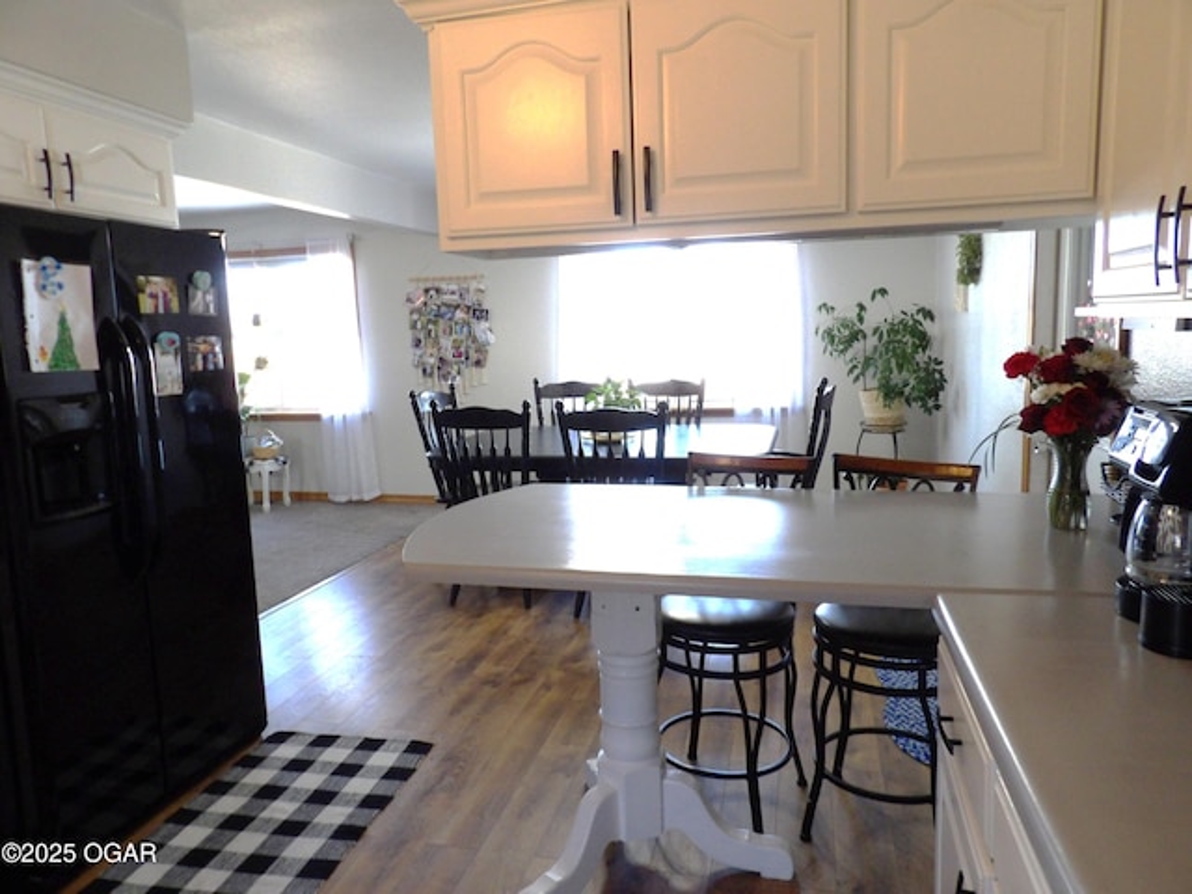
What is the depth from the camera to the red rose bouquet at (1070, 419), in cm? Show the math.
Edges: (1070, 337), (1070, 530)
Actual size across the line of sight ~ 38.0 cm
Size in pixels = 530 - 337 = 193 px
Focal length ~ 820 px
Depth = focal length * actual size / size in pixels = 820 * 38.0 / 193 = 161.5 cm
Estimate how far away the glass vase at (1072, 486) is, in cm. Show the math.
Edges: (1071, 441), (1067, 531)
Actual size across the line of sight ~ 18.9 cm
Size in pixels = sqrt((1071 - 1067)**2 + (531 - 441)**2) = 90 px
Depth = focal length * actual size / size in pixels = 820 * 18.9 / 90 = 172.2 cm
